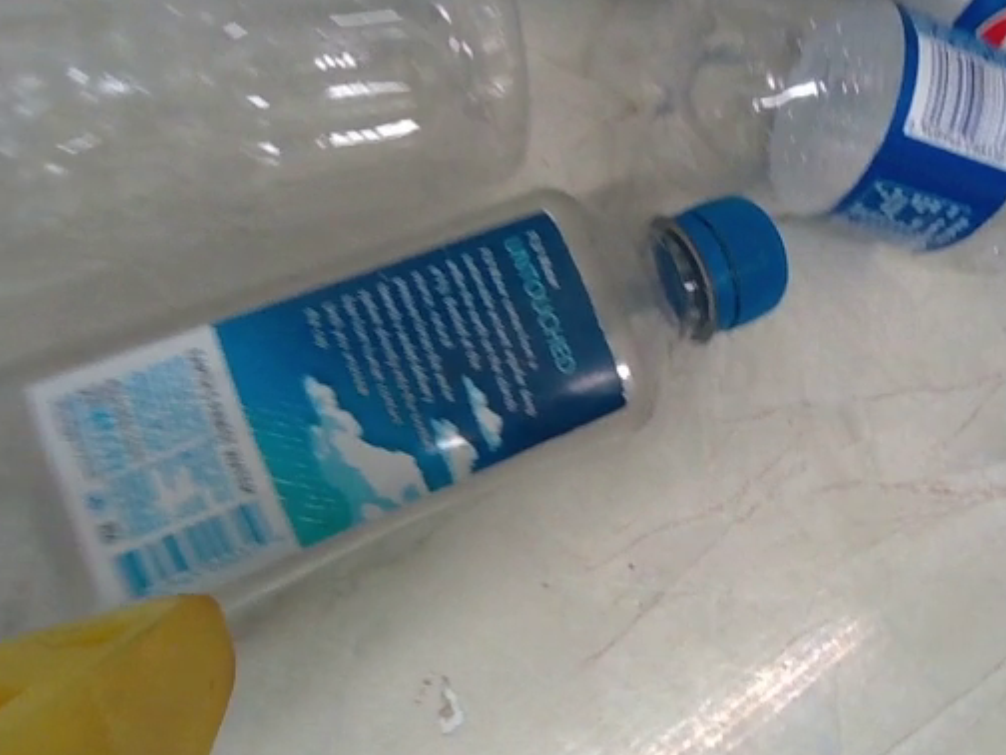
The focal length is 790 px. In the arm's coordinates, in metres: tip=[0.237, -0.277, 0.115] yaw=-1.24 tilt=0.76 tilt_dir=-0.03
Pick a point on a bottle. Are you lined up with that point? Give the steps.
Bottle: at (228, 438)
Where the gripper would land if lowered vertically: (484, 592)
Error right in the image ≈ -0.051 m
Error up in the image ≈ 0.027 m
Image right, in the arm's axes = (cos(yaw), sin(yaw)) = (cos(-1.24), sin(-1.24)) = (0.325, -0.946)
Image up, in the arm's axes = (-sin(yaw), cos(yaw)) = (0.946, 0.325)
Move = error right · image right + error up · image up = -0.051 · (0.325, -0.946) + 0.027 · (0.946, 0.325) = (0.009, 0.057) m
Goal = tip + move = (0.237, -0.277) + (0.009, 0.057) = (0.246, -0.220) m
Distance to move = √(0.009² + 0.057²) = 0.058 m
Lined up (within 0.02 m)? 0.058 ≥ 0.02, so no
